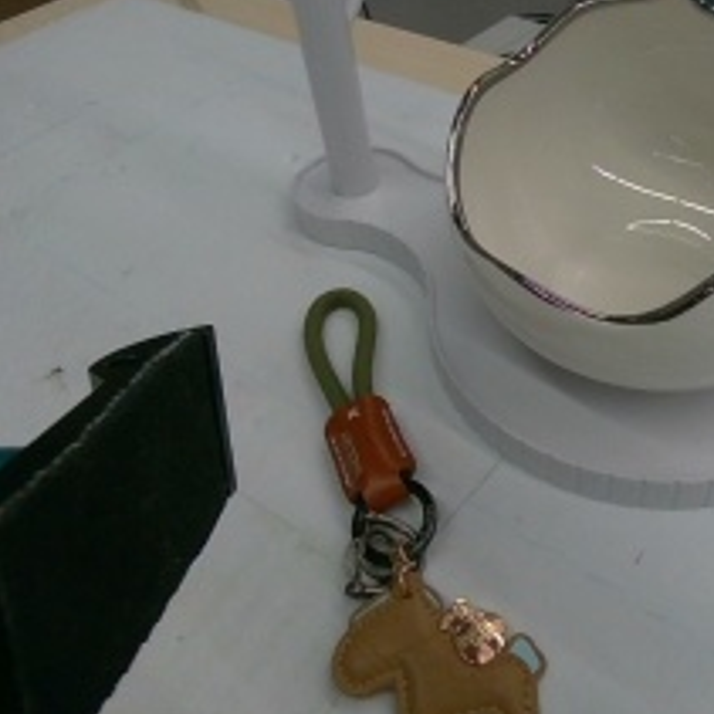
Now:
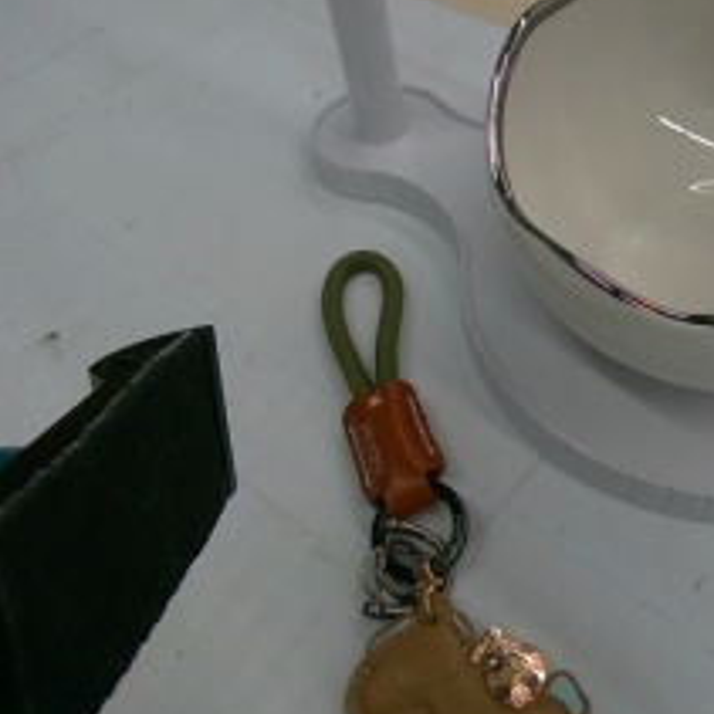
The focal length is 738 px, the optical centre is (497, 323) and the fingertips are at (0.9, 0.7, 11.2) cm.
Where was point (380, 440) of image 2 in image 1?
[358, 446]
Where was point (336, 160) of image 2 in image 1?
[314, 212]
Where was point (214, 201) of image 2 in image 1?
[204, 250]
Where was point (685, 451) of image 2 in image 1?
[624, 444]
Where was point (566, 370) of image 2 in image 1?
[520, 381]
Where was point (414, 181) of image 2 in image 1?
[385, 228]
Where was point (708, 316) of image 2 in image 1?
[628, 316]
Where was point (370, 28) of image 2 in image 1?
[345, 96]
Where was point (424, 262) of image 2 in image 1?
[395, 297]
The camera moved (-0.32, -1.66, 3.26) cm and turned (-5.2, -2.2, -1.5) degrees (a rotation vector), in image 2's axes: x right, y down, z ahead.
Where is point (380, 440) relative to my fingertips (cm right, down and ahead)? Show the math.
Same point in image 1: (358, 446)
Lens distortion: small
Corrected for the turn = (358, 446) rotated by (5.2, 2.2, 1.5) degrees = (386, 374)
Disparity in y = 374 − 440 = -66 px
Pixels from centre = 374 − 323 = 51 px
Depth = (focal length × move down − pixels from centre × move ahead) ÷ disparity = (738 × (-1.66) − 51 × 3.26) ÷ (-66) = (-1225.08 − 166.26) ÷ (-66) = -1391.34 ÷ (-66) = 21.1 cm
Right of the camera = (x − centre x) × depth ÷ focal length = (380 − 497) × 21.1 ÷ 738 = -3.3 cm
Down from the camera = (y − centre y) × depth ÷ focal length = (440 − 323) × 21.1 ÷ 738 = 3.3 cm
From the fingertips = (right, down, depth) − fingertips = (-3.3, 3.3, 21.1) − (0.9, 0.7, 11.2) = (-4.2, 2.6, 9.9) cm
Between the fingers? no
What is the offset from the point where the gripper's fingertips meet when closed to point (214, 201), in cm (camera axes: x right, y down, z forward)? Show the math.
Same point in image 1: (204, 250)
Lens distortion: small
Corrected for the turn = (204, 250) rotated by (5.2, 2.2, 1.5) degrees = (235, 176)
Disparity in y = 176 − 201 = -25 px
Pixels from centre = 176 − 323 = -147 px
Depth = (focal length × move down − pixels from centre × move ahead) ÷ disparity = (738 × (-1.66) − (-147) × 3.26) ÷ (-25) = (-1225.08 − (-479.22)) ÷ (-25) = -745.86 ÷ (-25) = 29.8 cm
Right of the camera = (x − centre x) × depth ÷ focal length = (214 − 497) × 29.8 ÷ 738 = -11.4 cm
Down from the camera = (y − centre y) × depth ÷ focal length = (201 − 323) × 29.8 ÷ 738 = -4.9 cm
From the fingertips = (right, down, depth) − fingertips = (-11.4, -4.9, 29.8) − (0.9, 0.7, 11.2) = (-12.3, -5.6, 18.6) cm
Between the fingers? no
